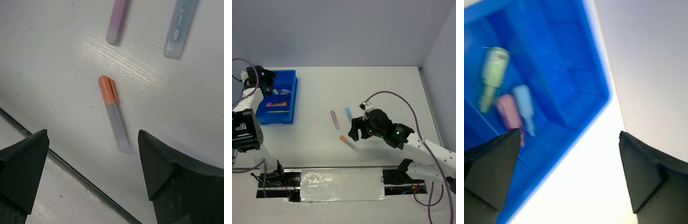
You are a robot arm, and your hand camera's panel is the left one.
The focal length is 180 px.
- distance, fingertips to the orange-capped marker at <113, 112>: 5 inches
